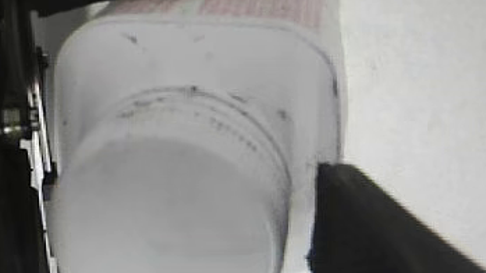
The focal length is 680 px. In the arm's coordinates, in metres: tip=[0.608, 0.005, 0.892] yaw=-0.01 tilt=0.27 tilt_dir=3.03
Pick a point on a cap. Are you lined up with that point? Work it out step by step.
Cap: pixel (167, 240)
Where the gripper would land: (156, 216)
Error right in the picture ≈ 0.005 m
Error up in the picture ≈ 0.004 m
Picture right, in the arm's axes = (cos(yaw), sin(yaw)) = (cos(-0.01), sin(-0.01)) = (1.000, -0.010)
Picture up, in the arm's axes = (-sin(yaw), cos(yaw)) = (0.010, 1.000)
Move = error right × picture right + error up × picture up = 0.005 × (1.000, -0.010) + 0.004 × (0.010, 1.000) = (0.005, 0.004) m
Goal = tip + move = (0.608, 0.005) + (0.005, 0.004) = (0.613, 0.009) m
Distance to move = √(0.005² + 0.004²) = 0.006 m
Lined up (within 0.02 m)? 0.006 < 0.02, so yes
